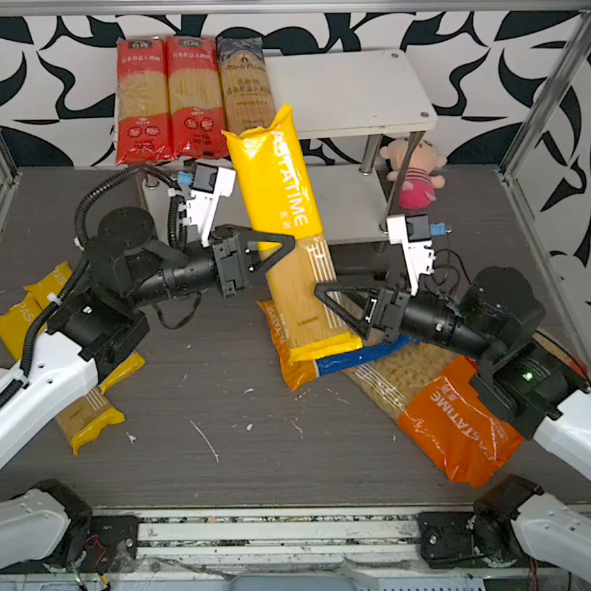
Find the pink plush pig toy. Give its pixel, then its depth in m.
(424, 179), 1.147 m
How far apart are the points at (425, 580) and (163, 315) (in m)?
0.524
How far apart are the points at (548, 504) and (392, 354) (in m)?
0.304
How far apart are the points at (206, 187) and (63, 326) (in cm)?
20.7
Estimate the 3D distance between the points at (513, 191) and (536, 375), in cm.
84.2
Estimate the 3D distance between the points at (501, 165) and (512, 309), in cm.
89.6
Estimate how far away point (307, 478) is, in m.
0.813
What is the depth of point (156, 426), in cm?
86.5
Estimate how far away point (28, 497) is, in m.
0.627
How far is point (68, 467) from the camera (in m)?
0.827
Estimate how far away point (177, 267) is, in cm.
57.8
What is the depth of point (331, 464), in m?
0.831
